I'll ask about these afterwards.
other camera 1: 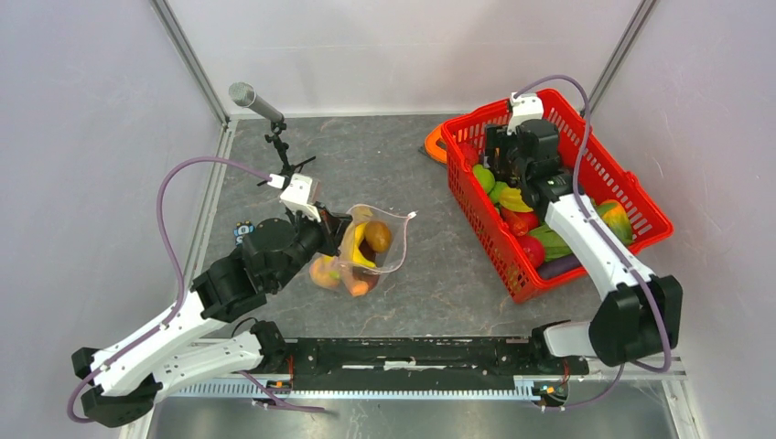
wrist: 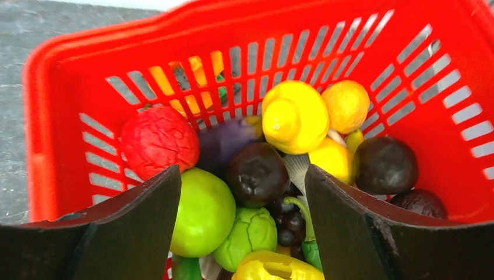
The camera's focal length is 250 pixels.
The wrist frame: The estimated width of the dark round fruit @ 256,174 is 57 millimeters.
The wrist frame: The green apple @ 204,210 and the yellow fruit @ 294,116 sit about 111 millimeters from each other.
